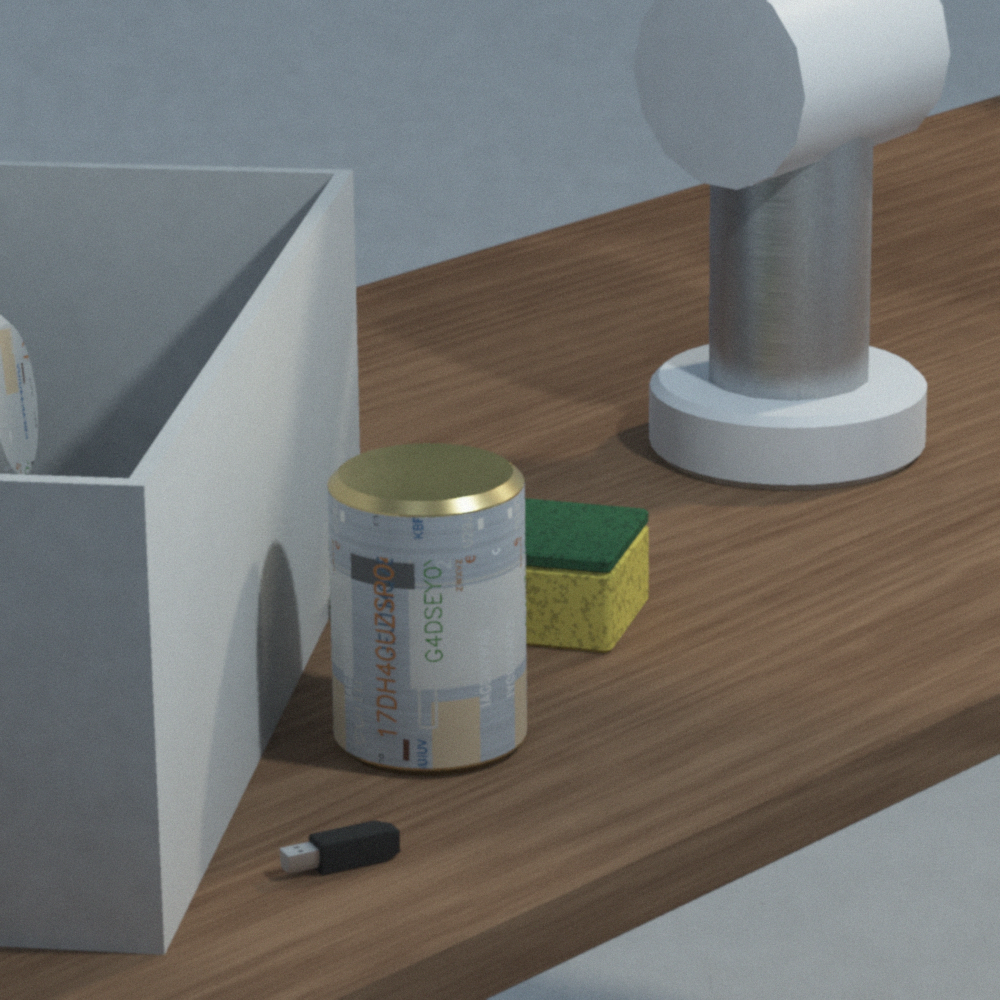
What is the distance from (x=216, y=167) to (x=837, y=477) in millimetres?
321

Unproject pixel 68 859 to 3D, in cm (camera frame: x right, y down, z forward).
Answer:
(-14.7, 12.2, 138.0)

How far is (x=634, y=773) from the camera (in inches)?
60.15

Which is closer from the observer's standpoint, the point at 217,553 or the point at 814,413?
the point at 217,553

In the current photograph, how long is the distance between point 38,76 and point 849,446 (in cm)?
395.6

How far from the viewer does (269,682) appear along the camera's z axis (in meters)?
1.558

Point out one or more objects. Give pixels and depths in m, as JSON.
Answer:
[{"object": "can", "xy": [428, 608], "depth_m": 1.500}]

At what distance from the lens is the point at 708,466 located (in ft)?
6.010

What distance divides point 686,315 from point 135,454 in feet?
1.378

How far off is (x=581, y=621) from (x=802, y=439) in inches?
8.51

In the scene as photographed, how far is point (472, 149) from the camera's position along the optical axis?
524.9cm

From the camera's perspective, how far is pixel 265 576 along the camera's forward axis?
1.543m

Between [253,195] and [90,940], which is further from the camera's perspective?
[253,195]

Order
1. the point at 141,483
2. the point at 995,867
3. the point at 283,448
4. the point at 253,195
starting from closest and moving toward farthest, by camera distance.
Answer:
the point at 141,483 → the point at 283,448 → the point at 253,195 → the point at 995,867

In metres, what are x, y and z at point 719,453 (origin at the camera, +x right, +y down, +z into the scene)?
(0.099, -0.021, 1.826)

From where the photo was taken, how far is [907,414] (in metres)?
1.837

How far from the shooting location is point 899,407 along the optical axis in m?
1.833

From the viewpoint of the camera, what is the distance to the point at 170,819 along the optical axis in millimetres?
1389
